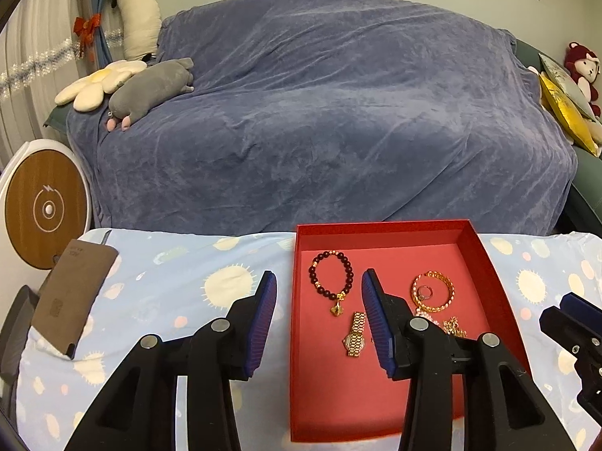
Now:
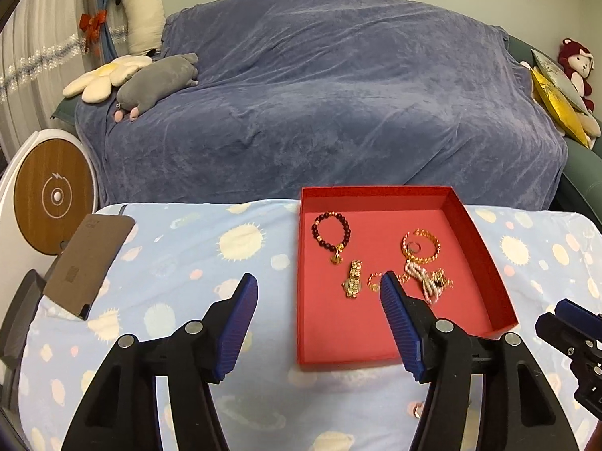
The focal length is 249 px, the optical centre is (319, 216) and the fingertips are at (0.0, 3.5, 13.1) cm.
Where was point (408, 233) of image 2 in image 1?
[419, 275]
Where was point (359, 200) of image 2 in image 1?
[363, 237]
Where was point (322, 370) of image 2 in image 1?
[317, 441]
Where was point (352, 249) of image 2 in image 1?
[355, 297]
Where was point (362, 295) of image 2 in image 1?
[365, 354]
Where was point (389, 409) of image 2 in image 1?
out of view
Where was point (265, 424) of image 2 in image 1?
out of view
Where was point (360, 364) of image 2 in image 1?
[360, 438]
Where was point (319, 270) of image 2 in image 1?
[317, 323]
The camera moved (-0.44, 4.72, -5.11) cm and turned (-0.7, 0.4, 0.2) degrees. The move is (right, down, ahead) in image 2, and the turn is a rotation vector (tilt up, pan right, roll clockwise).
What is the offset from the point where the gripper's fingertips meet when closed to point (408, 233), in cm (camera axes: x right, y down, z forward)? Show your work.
Match in image 1: (419, 275)
Lens distortion: too large to triangulate
Estimated depth ≈ 34.2 cm
Right of the camera ≈ 12.8 cm
Down from the camera ≈ 2.4 cm
Offset = (right, down, depth) - fingertips = (12.8, 2.4, 34.2) - (0.0, 3.5, 13.1) = (12.8, -1.1, 21.1) cm
Between the fingers? no
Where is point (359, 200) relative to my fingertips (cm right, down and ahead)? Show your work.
Match in image 1: (363, 237)
Lens distortion: small
With the camera's turn undone = (363, 237) rotated by (0.7, -0.4, -0.2) degrees = (361, 234)
Parallax in y = 234 - 200 = 34 px
Pixels from centre = 234 - 216 = 18 px
Depth = (focal length × move down - pixels from centre × move ahead) / parallax = (249 × 4.72 - 18 × (-5.11)) / 34 = (1175.28 - (-91.98)) / 34 = 1267.26 / 34 = 37.3 cm
Right of the camera = (x - centre x) × depth / focal length = (359 - 319) × 37.3 / 249 = 6.0 cm
Down from the camera = (y - centre y) × depth / focal length = (200 - 216) × 37.3 / 249 = -2.4 cm
Offset = (right, down, depth) - fingertips = (6.0, -2.4, 37.3) - (0.0, 3.5, 13.1) = (6.0, -5.9, 24.2) cm
Between the fingers? no
